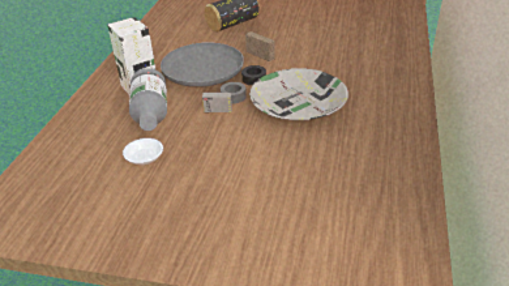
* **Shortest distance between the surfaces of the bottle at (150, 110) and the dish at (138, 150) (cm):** 1.8
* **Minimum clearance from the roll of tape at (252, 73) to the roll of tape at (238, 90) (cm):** 2.6
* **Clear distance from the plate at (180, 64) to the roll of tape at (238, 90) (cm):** 1.6
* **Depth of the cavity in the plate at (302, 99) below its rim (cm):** 2.2
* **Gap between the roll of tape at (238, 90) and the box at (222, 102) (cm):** 1.5
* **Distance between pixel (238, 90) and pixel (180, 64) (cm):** 17.0
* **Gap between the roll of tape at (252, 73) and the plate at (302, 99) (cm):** 1.3
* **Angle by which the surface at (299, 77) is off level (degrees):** 37
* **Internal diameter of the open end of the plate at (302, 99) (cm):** 17.2
